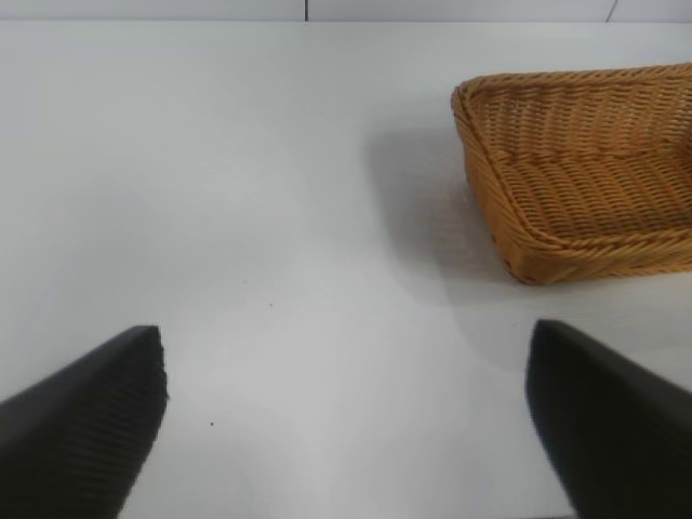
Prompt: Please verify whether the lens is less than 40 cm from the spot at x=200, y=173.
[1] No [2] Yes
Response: [1]

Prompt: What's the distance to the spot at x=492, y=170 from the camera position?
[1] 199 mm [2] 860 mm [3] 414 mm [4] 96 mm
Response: [3]

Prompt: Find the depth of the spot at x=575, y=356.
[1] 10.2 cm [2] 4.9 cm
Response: [1]

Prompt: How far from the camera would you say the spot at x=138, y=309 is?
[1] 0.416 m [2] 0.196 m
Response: [1]

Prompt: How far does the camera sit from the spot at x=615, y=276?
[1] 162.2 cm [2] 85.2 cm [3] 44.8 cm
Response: [3]

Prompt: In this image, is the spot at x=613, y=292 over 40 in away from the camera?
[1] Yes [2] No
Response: [2]

